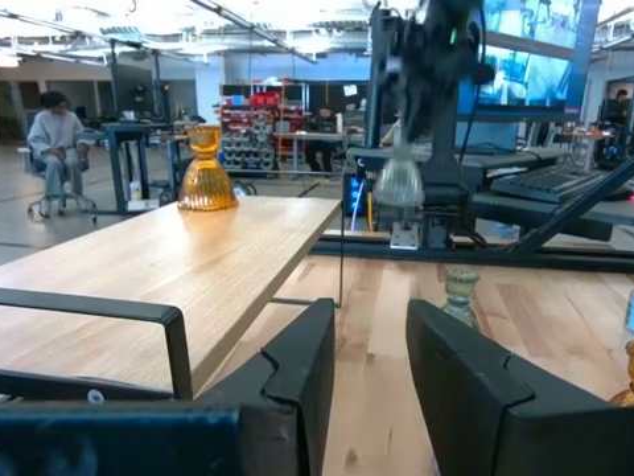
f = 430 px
The distance between the lens and the spot at [85, 392] is 0.18 m.
The distance from the camera to the spot at [139, 33] is 4.32 m.
Of the two, the spot at [469, 150] and the spot at [241, 114], the one nearest the camera is the spot at [469, 150].
The camera depth at the spot at [143, 24] is 4.29 m.
The distance between the lens and the spot at [492, 195] is 1.07 m.
Seen from the camera, the spot at [260, 23] lies at a depth of 4.15 m.
